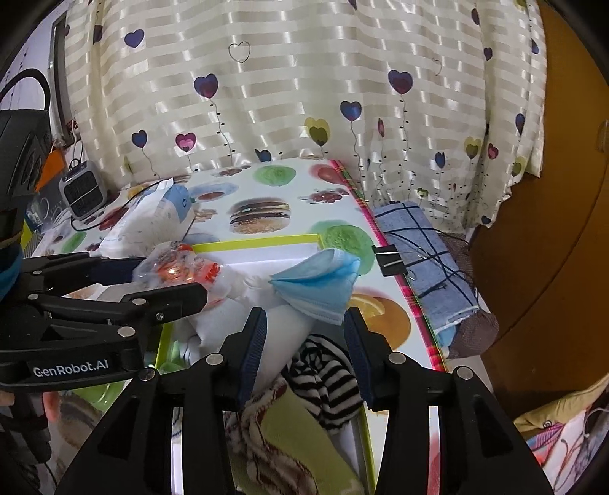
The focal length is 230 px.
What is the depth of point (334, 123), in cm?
46.2
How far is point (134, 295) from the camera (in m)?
0.09
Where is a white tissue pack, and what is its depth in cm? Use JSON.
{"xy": [161, 217], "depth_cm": 24.8}
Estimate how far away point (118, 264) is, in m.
0.13
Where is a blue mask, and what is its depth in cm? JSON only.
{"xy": [318, 286], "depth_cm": 17.5}
